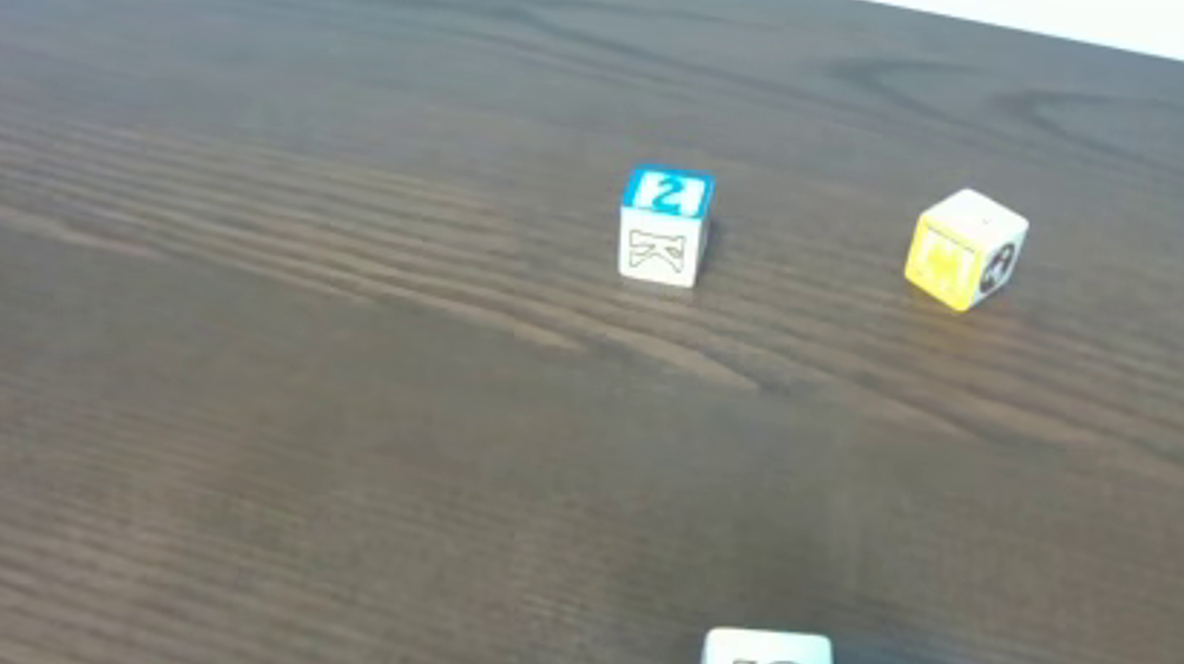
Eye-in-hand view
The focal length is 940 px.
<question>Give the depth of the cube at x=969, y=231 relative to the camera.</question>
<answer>It's roughly 34.1 cm from the lens.</answer>
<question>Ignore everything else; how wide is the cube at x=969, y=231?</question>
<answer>Probably around 4.1 cm.</answer>
